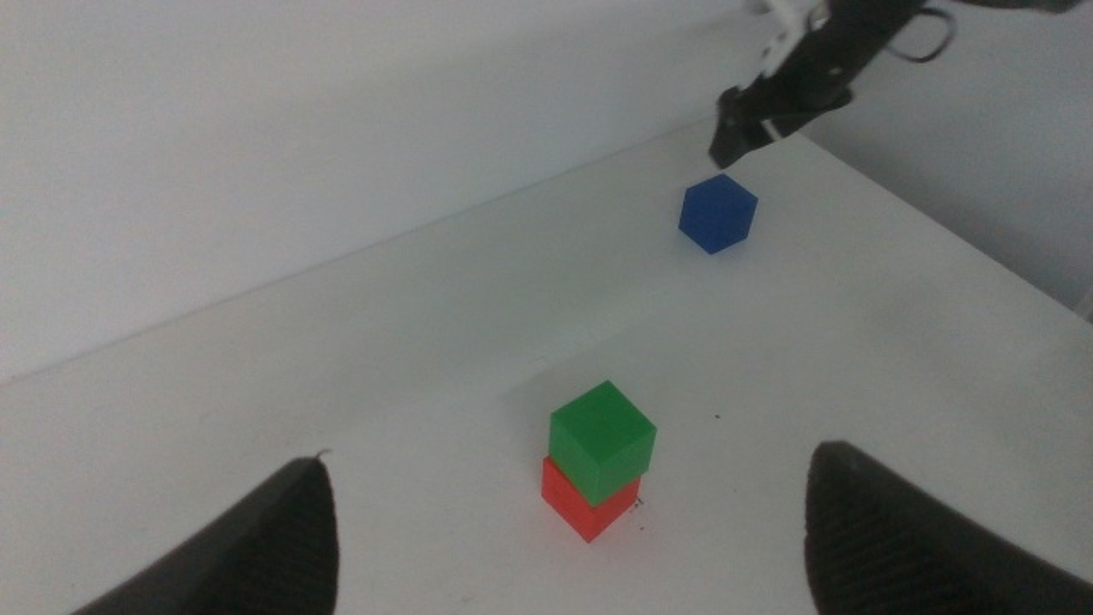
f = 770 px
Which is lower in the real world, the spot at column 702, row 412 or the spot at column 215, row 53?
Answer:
The spot at column 702, row 412 is lower.
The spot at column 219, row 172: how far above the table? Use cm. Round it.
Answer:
Its height is 13 cm.
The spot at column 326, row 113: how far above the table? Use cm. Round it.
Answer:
It's 15 cm up.
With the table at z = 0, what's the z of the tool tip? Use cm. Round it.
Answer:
The tips are 41 cm up.
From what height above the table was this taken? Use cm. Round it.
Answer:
It's 51 cm up.
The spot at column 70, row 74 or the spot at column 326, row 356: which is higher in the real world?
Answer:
The spot at column 70, row 74 is higher.
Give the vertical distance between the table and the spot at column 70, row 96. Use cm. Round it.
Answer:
It's 23 cm up.
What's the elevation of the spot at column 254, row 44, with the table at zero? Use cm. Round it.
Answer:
It's 22 cm up.
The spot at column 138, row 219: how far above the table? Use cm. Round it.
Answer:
It's 12 cm up.
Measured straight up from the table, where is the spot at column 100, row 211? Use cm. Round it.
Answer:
Its height is 13 cm.
